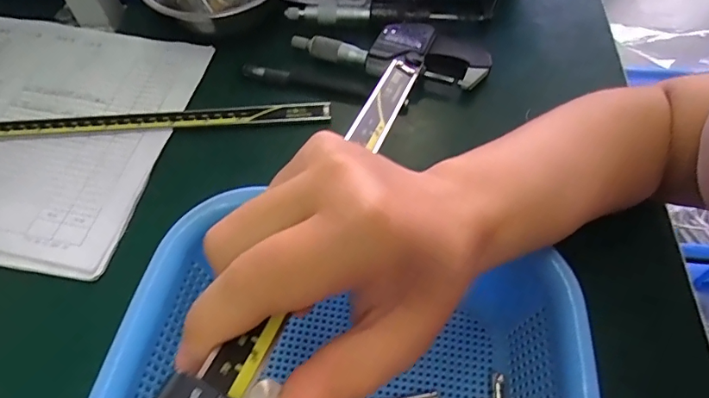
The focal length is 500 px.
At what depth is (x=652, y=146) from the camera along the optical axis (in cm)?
27.3

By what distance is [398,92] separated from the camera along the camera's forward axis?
0.269m

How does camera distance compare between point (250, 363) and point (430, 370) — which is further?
point (430, 370)

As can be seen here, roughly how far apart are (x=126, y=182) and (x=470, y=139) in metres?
0.258

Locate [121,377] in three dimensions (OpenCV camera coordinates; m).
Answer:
(-0.106, 0.081, 0.226)

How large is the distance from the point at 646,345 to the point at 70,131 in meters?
0.430

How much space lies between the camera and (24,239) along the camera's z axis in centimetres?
33.4

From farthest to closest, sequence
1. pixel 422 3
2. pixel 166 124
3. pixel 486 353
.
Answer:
pixel 422 3
pixel 166 124
pixel 486 353

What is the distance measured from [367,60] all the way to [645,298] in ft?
0.842

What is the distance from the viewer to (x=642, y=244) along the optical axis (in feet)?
1.057

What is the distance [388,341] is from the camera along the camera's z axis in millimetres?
160

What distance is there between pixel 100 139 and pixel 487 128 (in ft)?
0.964

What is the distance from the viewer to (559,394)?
221 millimetres

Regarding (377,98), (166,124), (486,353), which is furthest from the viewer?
(166,124)

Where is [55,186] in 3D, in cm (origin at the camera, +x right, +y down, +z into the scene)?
(-21.3, -0.9, 35.4)

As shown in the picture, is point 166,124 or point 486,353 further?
point 166,124

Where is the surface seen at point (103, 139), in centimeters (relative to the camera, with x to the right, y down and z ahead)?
(-18.8, -4.5, 37.3)

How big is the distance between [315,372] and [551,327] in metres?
0.137

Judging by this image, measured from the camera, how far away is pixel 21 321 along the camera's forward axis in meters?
0.505

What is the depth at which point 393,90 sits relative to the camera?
26.8cm

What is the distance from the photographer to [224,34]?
41.3 cm

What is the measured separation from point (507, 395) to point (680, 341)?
0.401 feet

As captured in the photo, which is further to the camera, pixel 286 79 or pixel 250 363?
pixel 286 79
